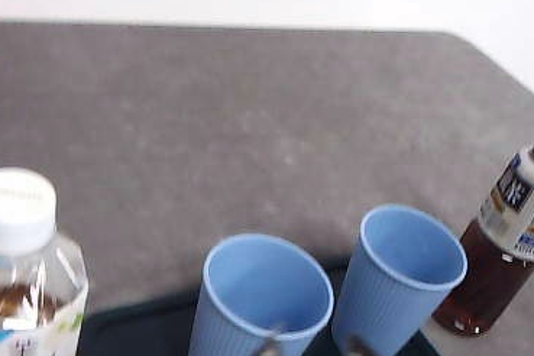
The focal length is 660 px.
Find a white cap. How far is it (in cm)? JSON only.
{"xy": [9, 222], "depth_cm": 24.1}
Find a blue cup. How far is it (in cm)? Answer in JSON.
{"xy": [408, 261], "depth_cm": 52.2}
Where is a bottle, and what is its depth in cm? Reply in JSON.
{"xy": [6, 285], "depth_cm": 25.6}
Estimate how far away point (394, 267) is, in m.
0.527
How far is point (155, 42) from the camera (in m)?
0.802
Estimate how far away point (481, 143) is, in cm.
89.2
